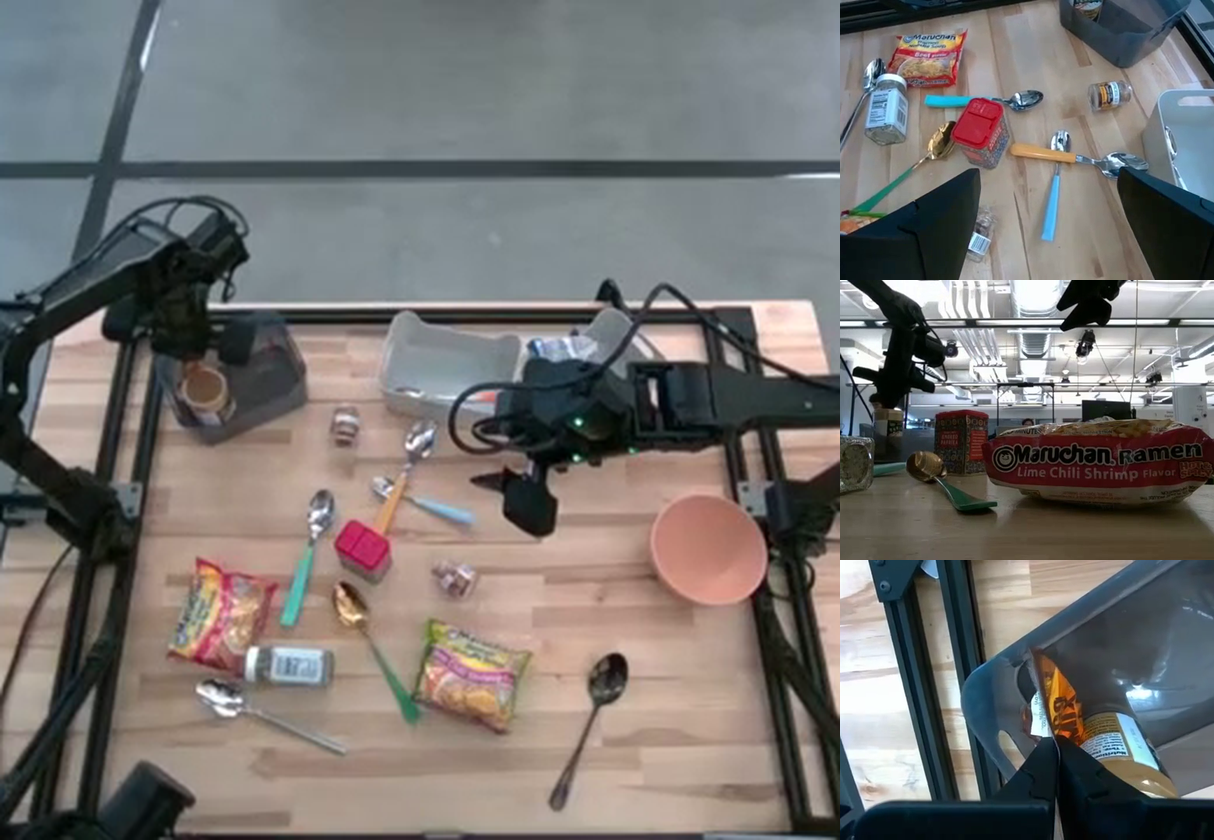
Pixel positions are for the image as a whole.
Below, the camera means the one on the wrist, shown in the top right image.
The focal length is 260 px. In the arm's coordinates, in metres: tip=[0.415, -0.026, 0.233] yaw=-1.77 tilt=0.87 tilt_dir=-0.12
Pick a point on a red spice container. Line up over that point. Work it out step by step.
Red spice container: at (981, 133)
Going straight down, the gripper lands at: (1058, 247)
Offset right in the image: about -0.085 m
Offset up in the image: about 0.118 m
Image right, in the arm's axes = (cos(yaw), sin(yaw)) = (cos(-1.77), sin(-1.77)) = (-0.198, -0.980)
Image up, in the arm's axes = (-sin(yaw), cos(yaw)) = (0.980, -0.198)
Move = offset right * image right + offset up * image up = -0.085 * (-0.198, -0.980) + 0.118 * (0.980, -0.198) = (0.132, 0.060) m
Goal = tip + move = (0.415, -0.026) + (0.132, 0.060) = (0.547, 0.034) m
Distance to move = sqrt(0.132^2 + 0.060^2) = 0.145 m
Already lined up (within 0.02 m)? 0.145 >= 0.02, so no
